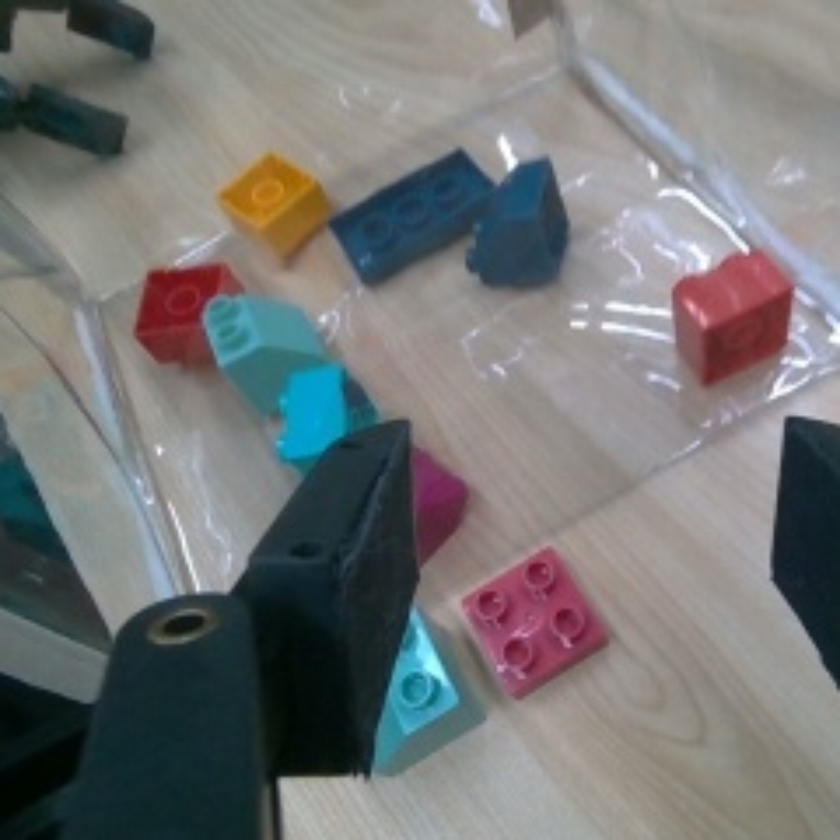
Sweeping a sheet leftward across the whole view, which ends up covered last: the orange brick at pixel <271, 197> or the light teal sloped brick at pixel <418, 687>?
the orange brick

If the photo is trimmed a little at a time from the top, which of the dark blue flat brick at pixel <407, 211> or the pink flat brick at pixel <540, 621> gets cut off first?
the dark blue flat brick

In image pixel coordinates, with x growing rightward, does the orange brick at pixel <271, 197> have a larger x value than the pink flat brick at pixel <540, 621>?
no

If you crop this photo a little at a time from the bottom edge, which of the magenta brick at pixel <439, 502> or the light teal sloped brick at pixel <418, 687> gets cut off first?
the light teal sloped brick

